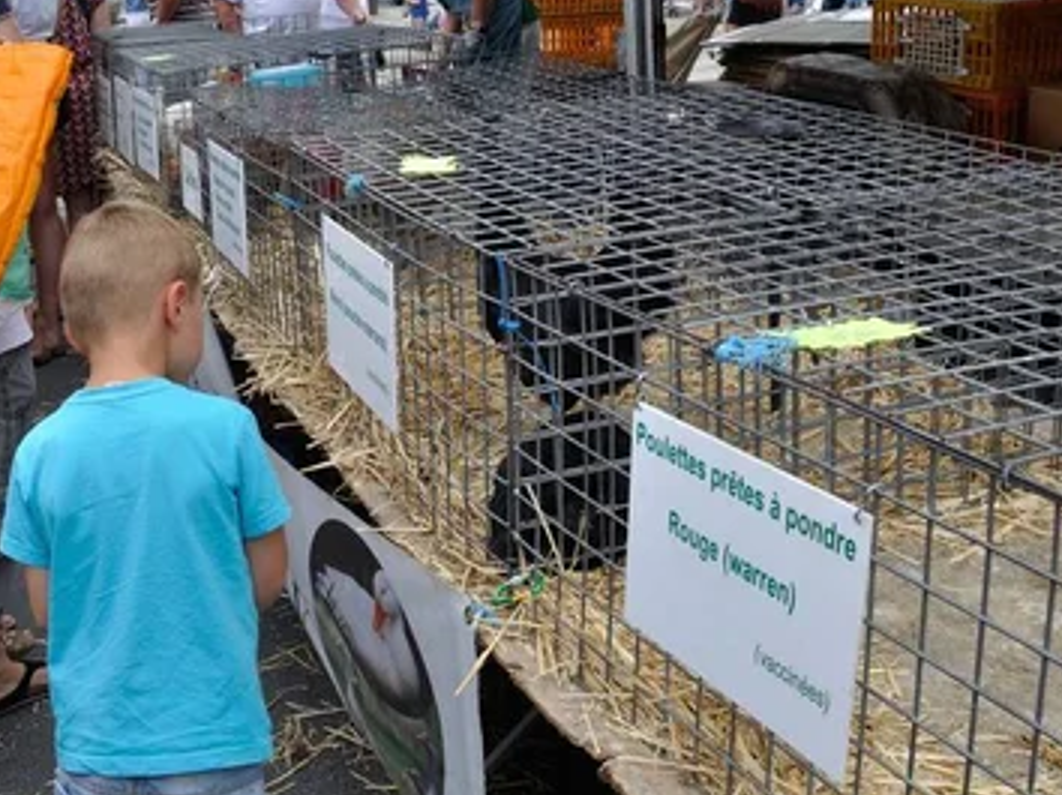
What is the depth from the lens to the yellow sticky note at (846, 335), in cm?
218.0
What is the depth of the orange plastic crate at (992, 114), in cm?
489.5
